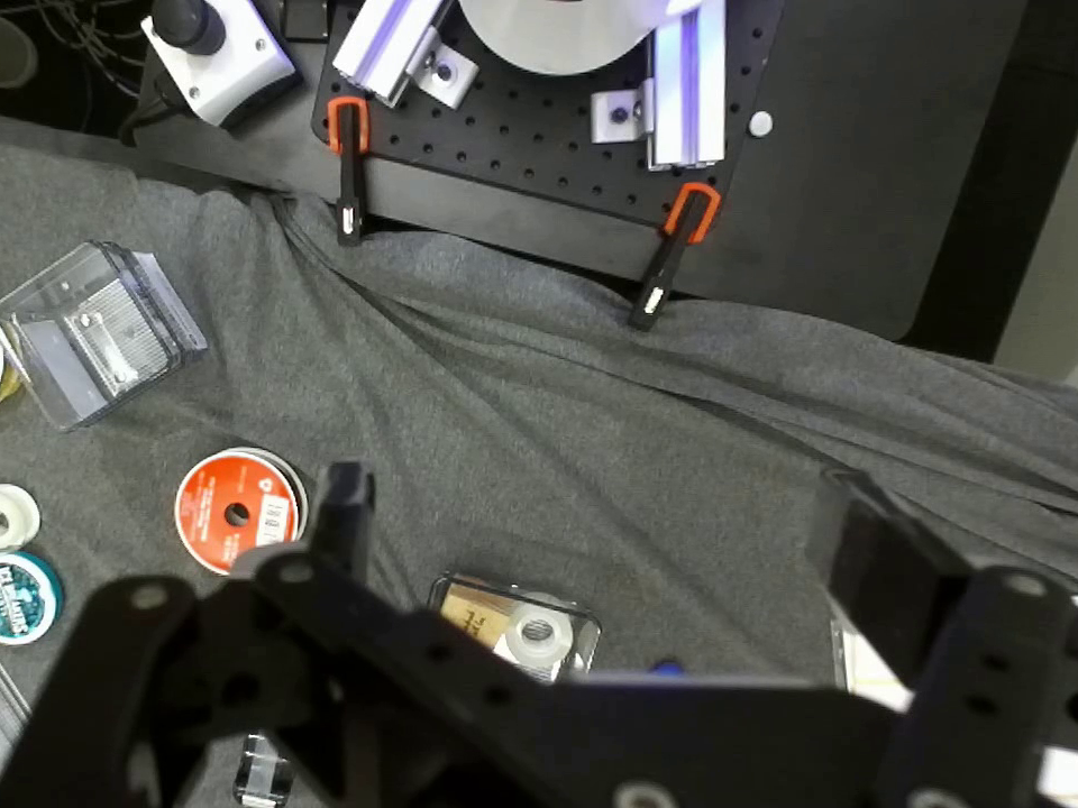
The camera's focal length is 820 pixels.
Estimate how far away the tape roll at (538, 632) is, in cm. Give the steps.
Physical size: about 5.3 cm
Opposite edges: (508, 627), (570, 647)
Size in the image = sqrt((570 - 508)^2 + (647 - 627)^2) = 65 px
Distance = focal length * physical size / size in the image = 820 * 5.3 / 65 = 66.9 cm
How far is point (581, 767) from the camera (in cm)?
7.2
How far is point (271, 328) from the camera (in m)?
0.651
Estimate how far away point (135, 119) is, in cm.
62.7
